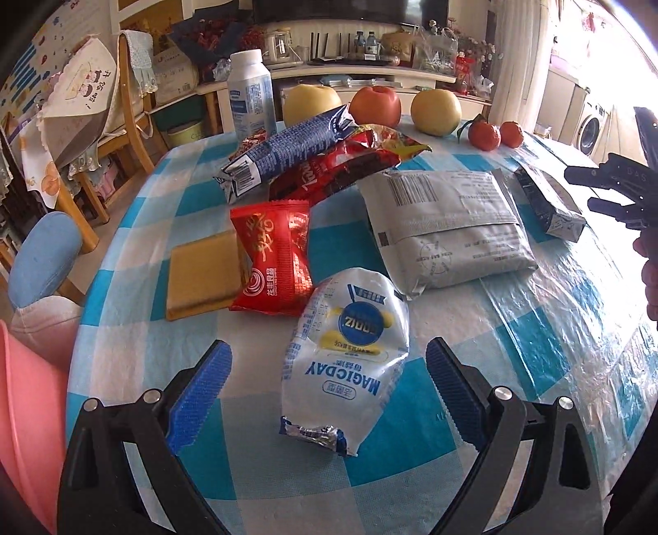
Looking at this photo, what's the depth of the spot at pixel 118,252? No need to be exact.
178 mm
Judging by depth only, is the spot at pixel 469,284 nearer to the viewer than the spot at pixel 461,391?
no
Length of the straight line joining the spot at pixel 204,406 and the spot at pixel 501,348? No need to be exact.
162 mm
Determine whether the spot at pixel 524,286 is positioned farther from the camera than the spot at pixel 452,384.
yes
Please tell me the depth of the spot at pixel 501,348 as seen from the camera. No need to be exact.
127 mm
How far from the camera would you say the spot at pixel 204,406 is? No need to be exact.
77 mm
